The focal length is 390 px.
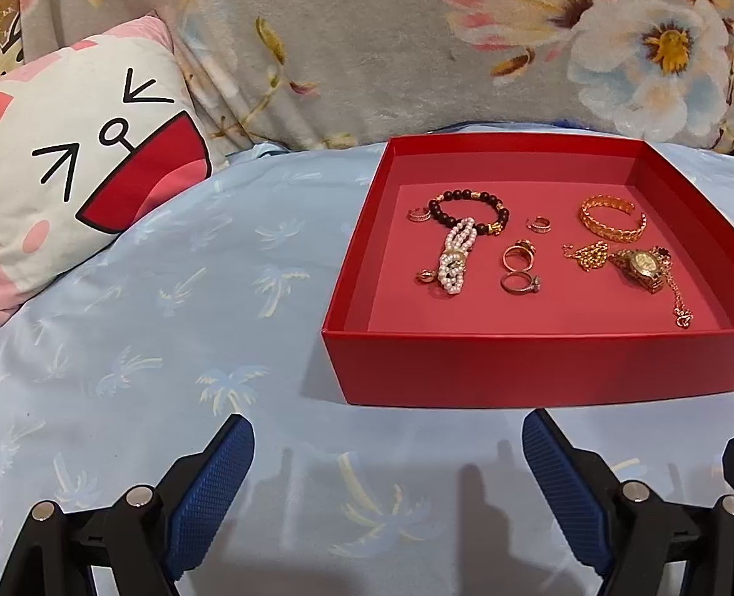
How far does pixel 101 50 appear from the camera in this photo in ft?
1.10

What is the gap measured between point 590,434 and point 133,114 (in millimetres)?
513

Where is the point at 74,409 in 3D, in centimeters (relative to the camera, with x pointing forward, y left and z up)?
(18.8, 19.0, -7.0)

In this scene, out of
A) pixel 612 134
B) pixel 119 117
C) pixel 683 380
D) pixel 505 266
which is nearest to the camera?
pixel 683 380

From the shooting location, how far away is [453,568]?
0.354ft

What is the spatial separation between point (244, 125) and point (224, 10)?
0.579 feet

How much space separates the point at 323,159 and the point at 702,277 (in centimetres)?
39.0

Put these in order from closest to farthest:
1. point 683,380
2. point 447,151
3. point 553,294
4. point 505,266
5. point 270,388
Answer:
point 683,380 → point 270,388 → point 553,294 → point 505,266 → point 447,151

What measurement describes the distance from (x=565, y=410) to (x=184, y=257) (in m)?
0.32

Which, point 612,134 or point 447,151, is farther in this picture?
point 612,134

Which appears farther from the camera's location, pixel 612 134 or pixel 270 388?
pixel 612 134

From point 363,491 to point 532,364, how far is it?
0.08m

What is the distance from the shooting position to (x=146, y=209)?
389mm

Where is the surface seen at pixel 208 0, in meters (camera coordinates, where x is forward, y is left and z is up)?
(0.363, 0.215, 0.392)

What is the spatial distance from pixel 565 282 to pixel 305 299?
0.17 meters

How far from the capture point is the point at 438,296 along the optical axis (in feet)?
0.74

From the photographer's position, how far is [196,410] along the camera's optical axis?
182 mm

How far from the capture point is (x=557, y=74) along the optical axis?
35.0cm

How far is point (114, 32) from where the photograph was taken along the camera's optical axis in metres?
0.36

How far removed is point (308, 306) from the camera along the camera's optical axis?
23.9 centimetres

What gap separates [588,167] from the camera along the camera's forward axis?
0.968ft

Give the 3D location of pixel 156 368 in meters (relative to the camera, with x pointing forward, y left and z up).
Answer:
(0.211, 0.131, -0.043)

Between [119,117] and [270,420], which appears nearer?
[270,420]
